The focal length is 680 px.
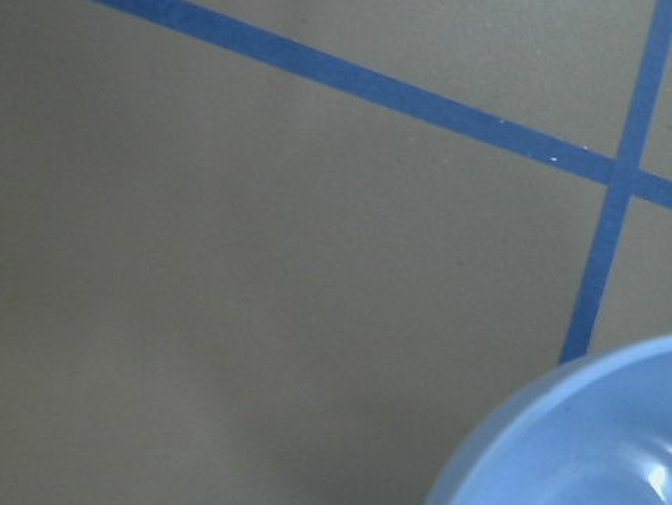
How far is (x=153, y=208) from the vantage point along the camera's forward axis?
0.21m

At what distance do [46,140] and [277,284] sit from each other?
3.24 inches

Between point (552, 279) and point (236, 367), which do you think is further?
point (552, 279)

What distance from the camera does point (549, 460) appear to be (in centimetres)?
19.0

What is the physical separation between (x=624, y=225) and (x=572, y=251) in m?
0.02

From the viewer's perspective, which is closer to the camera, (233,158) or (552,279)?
(233,158)

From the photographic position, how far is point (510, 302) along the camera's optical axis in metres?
0.24

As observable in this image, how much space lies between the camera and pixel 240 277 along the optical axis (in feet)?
0.72

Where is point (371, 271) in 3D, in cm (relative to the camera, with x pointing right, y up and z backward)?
(1.2, -0.6, -22.9)

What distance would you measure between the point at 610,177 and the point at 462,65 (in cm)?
6.9

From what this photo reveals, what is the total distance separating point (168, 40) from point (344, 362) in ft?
0.39

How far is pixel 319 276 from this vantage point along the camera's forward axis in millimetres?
225

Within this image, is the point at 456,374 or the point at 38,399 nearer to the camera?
the point at 38,399

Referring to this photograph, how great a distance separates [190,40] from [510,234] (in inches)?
4.92

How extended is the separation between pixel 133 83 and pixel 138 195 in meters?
0.03

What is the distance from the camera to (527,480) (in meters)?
0.19

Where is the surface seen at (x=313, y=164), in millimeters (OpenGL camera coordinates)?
(-7, 29, -224)

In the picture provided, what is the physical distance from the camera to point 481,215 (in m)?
0.24

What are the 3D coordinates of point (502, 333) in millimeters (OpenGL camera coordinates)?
(59, -28, -239)

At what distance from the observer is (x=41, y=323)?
0.21m

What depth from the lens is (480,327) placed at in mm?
237
